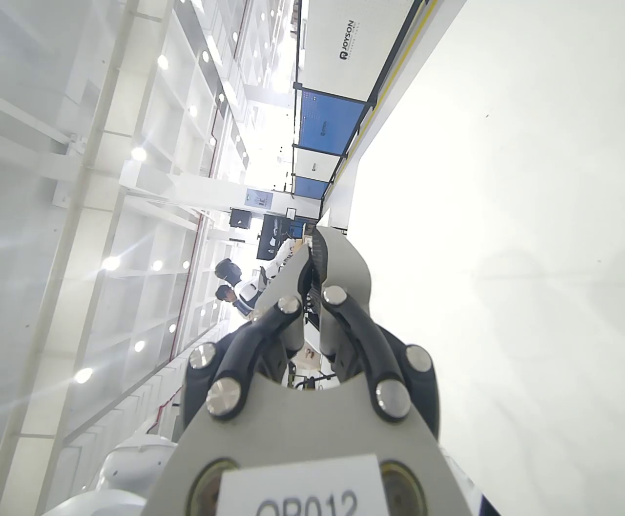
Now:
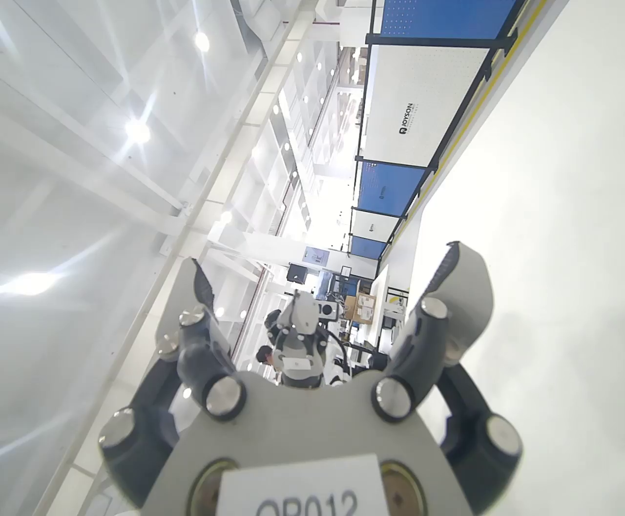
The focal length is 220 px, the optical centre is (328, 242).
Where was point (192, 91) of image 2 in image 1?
out of view
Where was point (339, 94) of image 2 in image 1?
out of view
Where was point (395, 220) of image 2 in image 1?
[336, 158]
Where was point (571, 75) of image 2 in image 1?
[461, 78]
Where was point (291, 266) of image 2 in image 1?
[233, 210]
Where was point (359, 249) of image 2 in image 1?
[302, 189]
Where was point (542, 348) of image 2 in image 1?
[416, 276]
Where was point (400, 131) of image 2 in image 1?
[341, 55]
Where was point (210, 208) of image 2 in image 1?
[112, 142]
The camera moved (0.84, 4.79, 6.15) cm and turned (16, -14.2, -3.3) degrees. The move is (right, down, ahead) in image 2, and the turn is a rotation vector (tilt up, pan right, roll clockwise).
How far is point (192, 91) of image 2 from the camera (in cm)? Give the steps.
Match in image 1: out of view, so can't triangulate
Depth ≈ 307.6 cm
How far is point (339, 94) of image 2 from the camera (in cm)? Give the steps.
Match in image 1: out of view, so can't triangulate
Depth ≈ 492.7 cm
